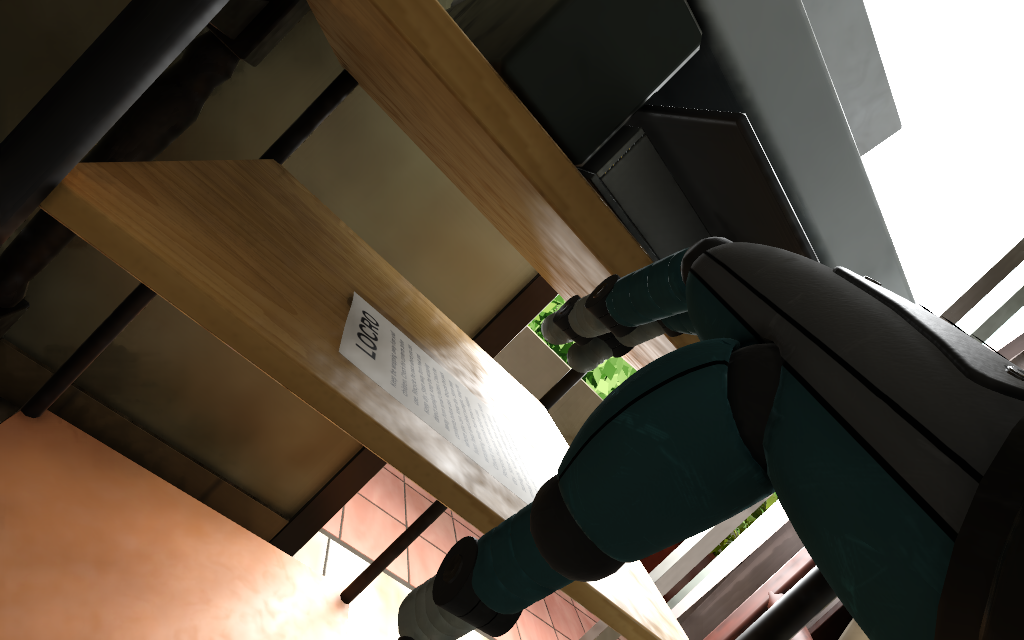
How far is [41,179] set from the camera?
0.666 feet

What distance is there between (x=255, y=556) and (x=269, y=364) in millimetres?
653

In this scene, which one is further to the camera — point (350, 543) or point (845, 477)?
point (350, 543)

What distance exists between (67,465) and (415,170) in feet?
1.93

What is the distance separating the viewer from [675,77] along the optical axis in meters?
0.29

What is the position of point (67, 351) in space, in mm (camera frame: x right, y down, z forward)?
(-651, 46, 775)

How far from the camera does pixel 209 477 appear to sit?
34.13 inches

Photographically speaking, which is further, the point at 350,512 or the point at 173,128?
the point at 350,512

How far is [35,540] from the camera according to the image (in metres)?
0.55

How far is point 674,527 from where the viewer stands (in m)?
0.08

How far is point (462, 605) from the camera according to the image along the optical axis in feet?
0.33

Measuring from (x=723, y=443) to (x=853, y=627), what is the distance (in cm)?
108.8

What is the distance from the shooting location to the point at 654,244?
0.892ft

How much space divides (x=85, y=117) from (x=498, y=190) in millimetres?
214

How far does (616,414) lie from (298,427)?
900 millimetres

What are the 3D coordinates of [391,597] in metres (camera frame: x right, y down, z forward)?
(-0.252, 0.581, 1.107)

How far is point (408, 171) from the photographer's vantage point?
806mm

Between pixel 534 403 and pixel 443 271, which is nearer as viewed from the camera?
pixel 534 403

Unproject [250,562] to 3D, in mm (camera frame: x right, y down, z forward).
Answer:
(-368, 341, 744)

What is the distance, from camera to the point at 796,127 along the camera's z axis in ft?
0.89

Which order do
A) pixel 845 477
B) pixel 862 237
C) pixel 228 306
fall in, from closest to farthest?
pixel 845 477 < pixel 228 306 < pixel 862 237

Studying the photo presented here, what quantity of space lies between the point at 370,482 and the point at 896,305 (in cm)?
147.1

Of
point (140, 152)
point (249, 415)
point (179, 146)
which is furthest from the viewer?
point (249, 415)
